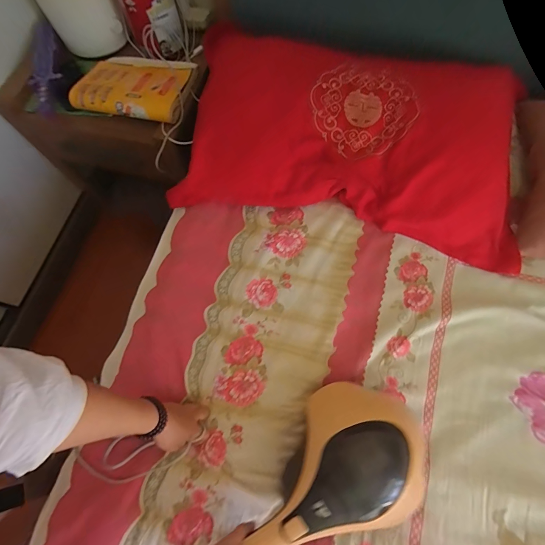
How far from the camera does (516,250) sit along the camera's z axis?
0.575 m

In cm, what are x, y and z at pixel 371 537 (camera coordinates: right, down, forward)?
(15.1, 40.6, 46.0)

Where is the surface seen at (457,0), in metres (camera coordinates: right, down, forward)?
(0.532, -0.783, 0.868)

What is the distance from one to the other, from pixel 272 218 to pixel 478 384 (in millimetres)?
493

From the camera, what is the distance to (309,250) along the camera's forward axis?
24.53 inches

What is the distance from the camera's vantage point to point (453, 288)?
587mm

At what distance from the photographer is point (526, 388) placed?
521 mm

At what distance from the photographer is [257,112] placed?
618mm

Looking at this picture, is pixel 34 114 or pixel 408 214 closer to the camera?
pixel 408 214

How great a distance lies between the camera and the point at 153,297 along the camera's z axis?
23.59 inches

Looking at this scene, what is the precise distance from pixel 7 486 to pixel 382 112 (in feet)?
3.036

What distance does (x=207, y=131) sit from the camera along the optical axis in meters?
0.631

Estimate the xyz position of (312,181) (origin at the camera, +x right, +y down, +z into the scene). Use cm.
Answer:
(8.1, -18.7, 61.8)

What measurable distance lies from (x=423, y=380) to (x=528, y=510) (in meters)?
0.226

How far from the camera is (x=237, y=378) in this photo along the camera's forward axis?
547 millimetres

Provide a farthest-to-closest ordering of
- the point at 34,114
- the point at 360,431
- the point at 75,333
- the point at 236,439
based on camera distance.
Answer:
1. the point at 75,333
2. the point at 34,114
3. the point at 236,439
4. the point at 360,431

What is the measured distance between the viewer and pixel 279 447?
0.514 m

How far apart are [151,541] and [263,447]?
0.696 feet

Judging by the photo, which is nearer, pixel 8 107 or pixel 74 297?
pixel 8 107

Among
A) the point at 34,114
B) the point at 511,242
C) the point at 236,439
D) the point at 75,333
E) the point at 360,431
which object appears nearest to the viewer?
the point at 360,431

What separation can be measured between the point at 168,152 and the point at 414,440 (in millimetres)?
738

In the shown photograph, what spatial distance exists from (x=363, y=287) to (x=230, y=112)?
44.7 cm

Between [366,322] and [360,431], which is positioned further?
[366,322]
